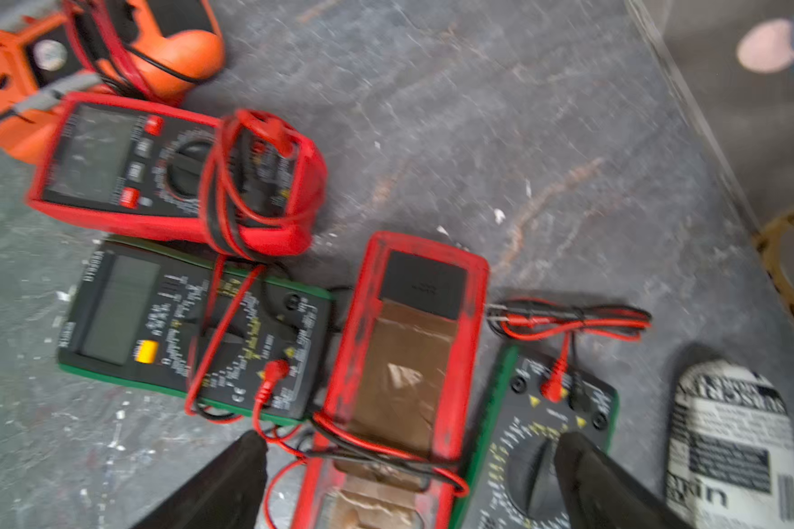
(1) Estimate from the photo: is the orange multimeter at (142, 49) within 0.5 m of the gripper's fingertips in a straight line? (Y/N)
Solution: Y.
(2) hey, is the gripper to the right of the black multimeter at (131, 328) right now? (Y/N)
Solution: Y.
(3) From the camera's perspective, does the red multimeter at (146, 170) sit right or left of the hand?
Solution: left
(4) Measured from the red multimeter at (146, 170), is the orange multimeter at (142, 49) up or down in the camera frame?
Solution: up
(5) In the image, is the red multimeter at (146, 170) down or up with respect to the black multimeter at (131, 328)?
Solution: up
